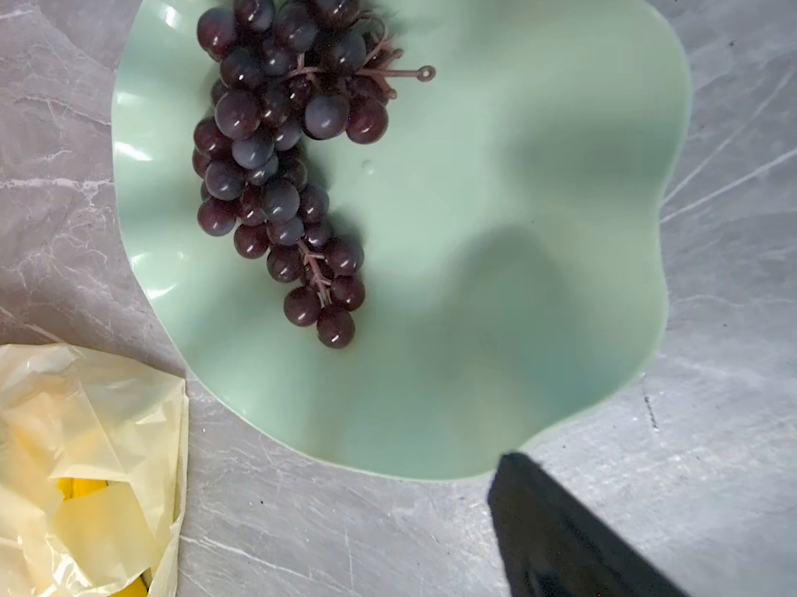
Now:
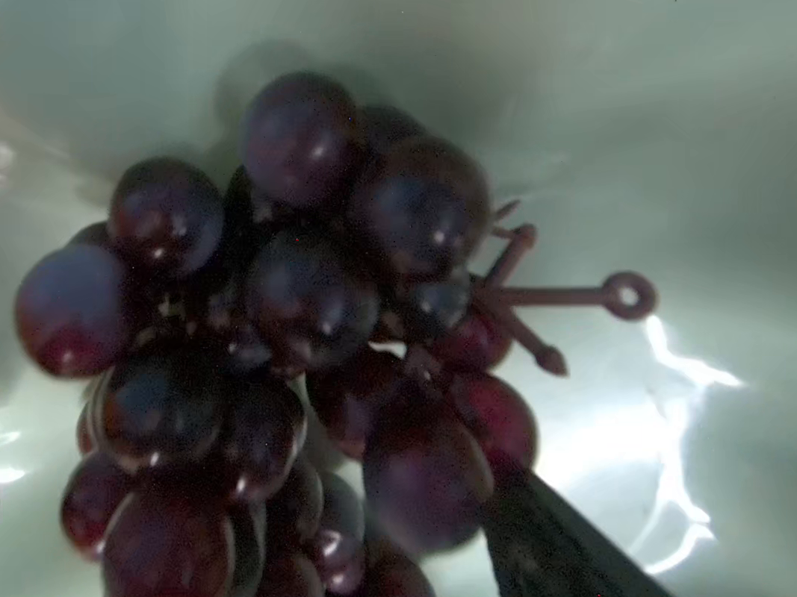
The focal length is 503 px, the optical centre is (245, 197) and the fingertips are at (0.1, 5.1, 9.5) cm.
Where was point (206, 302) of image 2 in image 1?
[264, 44]
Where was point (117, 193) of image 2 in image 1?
out of view
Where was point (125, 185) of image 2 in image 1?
out of view
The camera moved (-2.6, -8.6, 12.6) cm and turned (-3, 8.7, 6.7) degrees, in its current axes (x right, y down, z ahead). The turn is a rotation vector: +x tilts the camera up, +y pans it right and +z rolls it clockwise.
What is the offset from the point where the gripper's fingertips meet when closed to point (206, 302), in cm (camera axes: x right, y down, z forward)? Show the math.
Same point in image 1: (264, 44)
Lens distortion: small, but non-square pixels can throw off triangulation
Estimated depth ≈ 8.0 cm
Right of the camera = (x − centre x) × depth ÷ focal length = (206 − 245) × 8.0 ÷ 503 = -0.6 cm
Down from the camera = (y − centre y) × depth ÷ focal length = (302 − 197) × 8.0 ÷ 503 = 1.7 cm
From the fingertips = (right, down, depth) − fingertips = (-0.6, 1.7, 8.0) − (0.1, 5.1, 9.5) = (-0.7, -3.4, -1.5) cm
Between the fingers? no
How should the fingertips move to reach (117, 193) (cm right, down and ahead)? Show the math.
Same point in image 1: out of view, so can't triangulate
Estimated depth ≈ 7.7 cm
Right of the camera = (x − centre x) × depth ÷ focal length = (117 − 245) × 7.7 ÷ 503 = -2.0 cm
Down from the camera = (y − centre y) × depth ÷ focal length = (193 − 197) × 7.7 ÷ 503 = -0.1 cm
From the fingertips = (right, down, depth) − fingertips = (-2.0, -0.1, 7.7) − (0.1, 5.1, 9.5) = (-2.1, -5.2, -1.8) cm
Between the fingers? no
